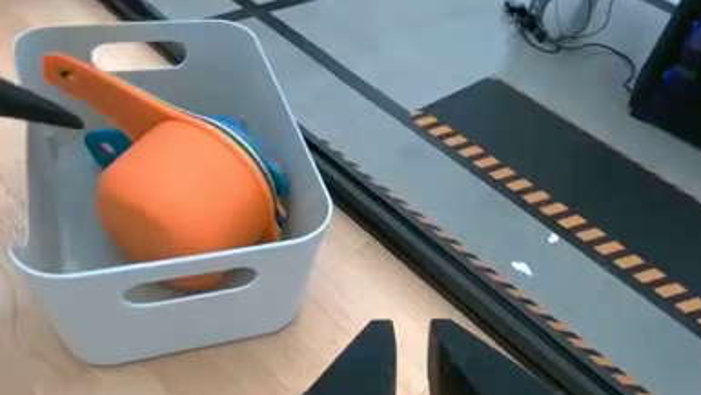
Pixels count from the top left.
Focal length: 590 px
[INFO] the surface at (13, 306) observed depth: 30.2 cm
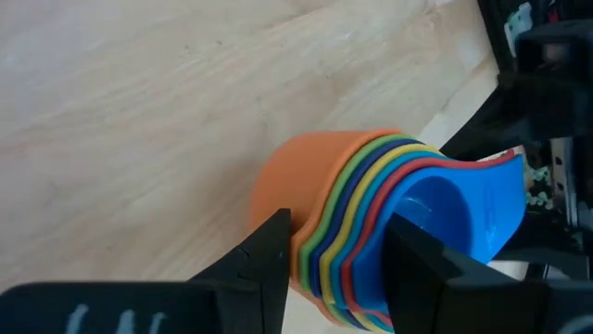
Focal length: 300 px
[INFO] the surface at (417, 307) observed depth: 6.8 cm
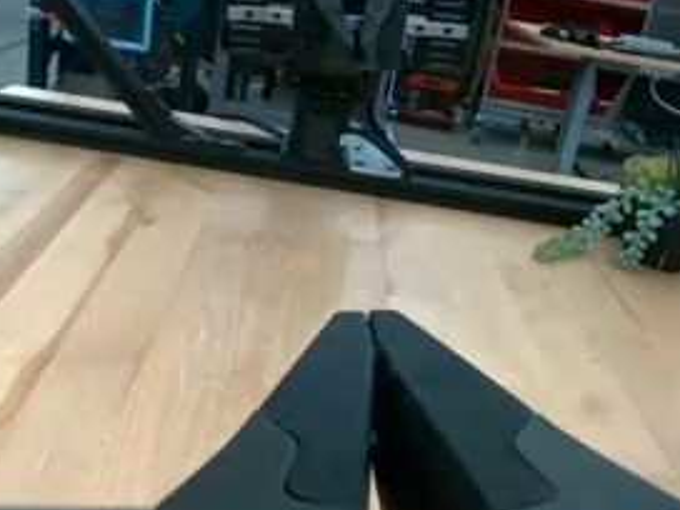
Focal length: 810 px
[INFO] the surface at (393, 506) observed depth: 9.1 cm
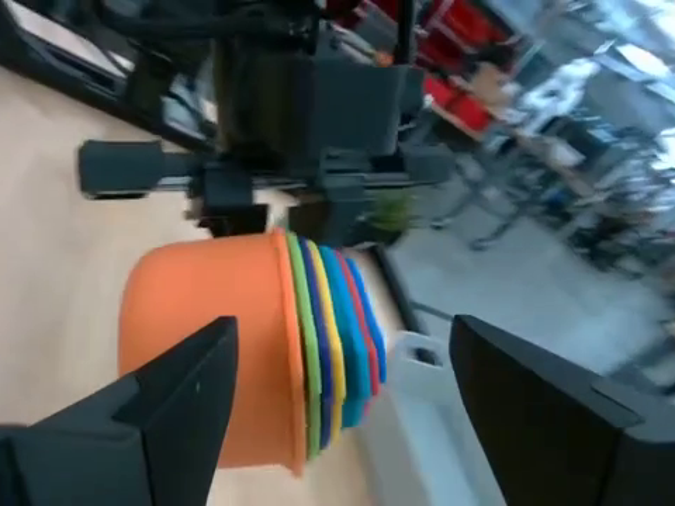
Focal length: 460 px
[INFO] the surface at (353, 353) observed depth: 14.4 cm
